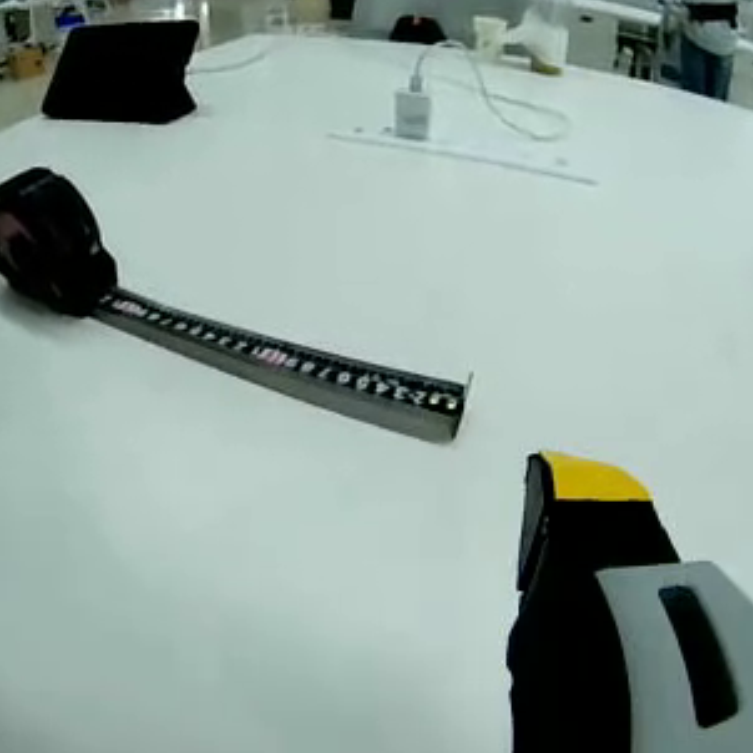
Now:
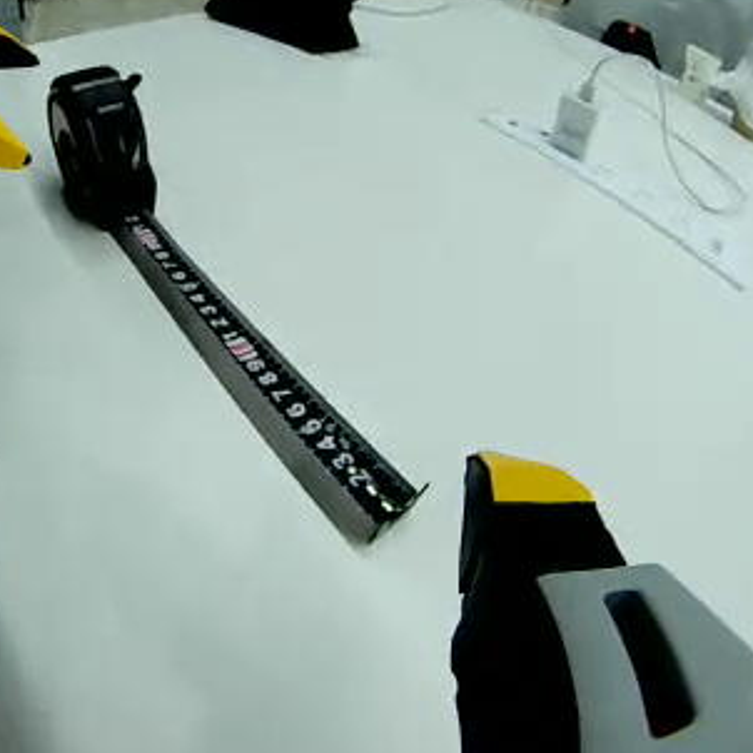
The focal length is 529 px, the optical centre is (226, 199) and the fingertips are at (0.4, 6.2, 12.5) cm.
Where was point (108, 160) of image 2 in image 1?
[73, 249]
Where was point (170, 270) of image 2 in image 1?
[169, 325]
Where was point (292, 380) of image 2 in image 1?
[327, 359]
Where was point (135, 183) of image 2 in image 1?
[98, 266]
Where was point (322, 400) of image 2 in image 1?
[359, 361]
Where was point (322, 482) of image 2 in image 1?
[392, 414]
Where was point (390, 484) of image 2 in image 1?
[443, 390]
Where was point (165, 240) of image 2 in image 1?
[148, 304]
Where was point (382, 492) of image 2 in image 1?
[442, 397]
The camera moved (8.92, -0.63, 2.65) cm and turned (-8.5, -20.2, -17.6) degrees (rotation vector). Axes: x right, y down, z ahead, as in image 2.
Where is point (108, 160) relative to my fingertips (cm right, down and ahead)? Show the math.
Same point in image 1: (73, 249)
Lens distortion: small
Without the rotation = (73, 249) rotated by (8.5, 20.2, 17.6) degrees = (265, 152)
Shift in x = 265 − 108 = 157 px
Pixels from centre = 265 − 226 = 39 px
Depth = (focal length × move right − pixels from centre × move ahead) / shift = (529 × 8.92 − 39 × 2.65) / 157 = (4718.68 − 103.35) / 157 = 4615.33 / 157 = 29.4 cm
Right of the camera = (x − centre x) × depth / focal length = (108 − 226) × 29.4 / 529 = -6.6 cm
Down from the camera = (y − centre y) × depth / focal length = (160 − 199) × 29.4 / 529 = -2.2 cm
Offset = (right, down, depth) − fingertips = (-6.6, -2.2, 29.4) − (0.4, 6.2, 12.5) = (-7.0, -8.4, 16.9) cm
Between the fingers? no
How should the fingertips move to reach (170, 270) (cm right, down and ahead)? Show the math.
Same point in image 1: (169, 325)
Lens distortion: small
Without the rotation = (169, 325) rotated by (8.5, 20.2, 17.6) degrees = (331, 252)
Shift in x = 331 − 170 = 161 px
Pixels from centre = 331 − 226 = 105 px
Depth = (focal length × move right − pixels from centre × move ahead) / shift = (529 × 8.92 − 105 × 2.65) / 161 = (4718.68 − 278.25) / 161 = 4440.43 / 161 = 27.6 cm
Right of the camera = (x − centre x) × depth / focal length = (170 − 226) × 27.6 / 529 = -2.9 cm
Down from the camera = (y − centre y) × depth / focal length = (270 − 199) × 27.6 / 529 = 3.7 cm
Offset = (right, down, depth) − fingertips = (-2.9, 3.7, 27.6) − (0.4, 6.2, 12.5) = (-3.3, -2.5, 15.1) cm
Between the fingers? no
